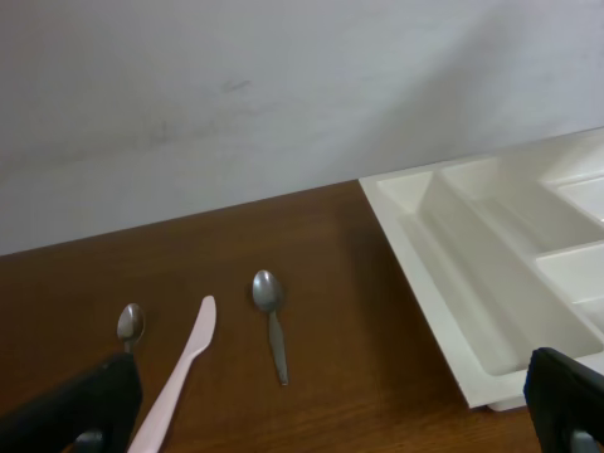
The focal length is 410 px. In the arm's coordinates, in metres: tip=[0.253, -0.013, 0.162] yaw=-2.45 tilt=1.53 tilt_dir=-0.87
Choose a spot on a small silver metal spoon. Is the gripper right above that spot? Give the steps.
Small silver metal spoon: at (131, 318)
Spot straight below the gripper: below the image
Error right in the image ≈ -0.229 m
Error up in the image ≈ 0.241 m
Image right, in the arm's axes = (cos(yaw), sin(yaw)) = (cos(-2.45), sin(-2.45)) = (-0.770, -0.638)
Image up, in the arm's axes = (-sin(yaw), cos(yaw)) = (0.638, -0.770)
Move = error right × image right + error up × image up = -0.229 × (-0.770, -0.638) + 0.241 × (0.638, -0.770) = (0.330, -0.039) m
Target = tip + move = (0.253, -0.013) + (0.330, -0.039) = (0.583, -0.052) m
Distance to move = √(0.330² + (-0.039)²) = 0.332 m
Lined up (within 0.02 m)? 0.332 ≥ 0.02, so no
